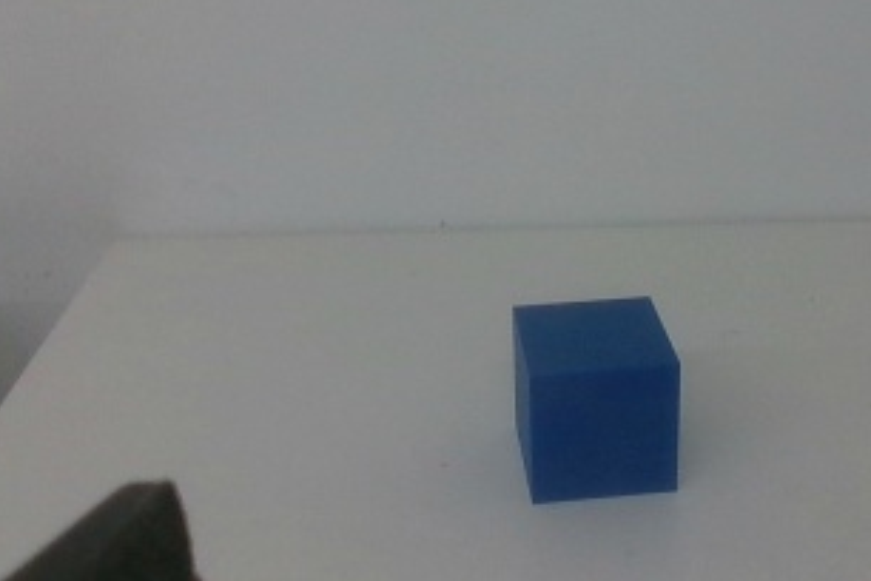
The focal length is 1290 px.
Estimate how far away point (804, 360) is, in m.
0.542
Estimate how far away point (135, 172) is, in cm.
65.0
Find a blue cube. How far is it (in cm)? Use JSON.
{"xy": [593, 348], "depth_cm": 45.0}
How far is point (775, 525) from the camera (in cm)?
44.1
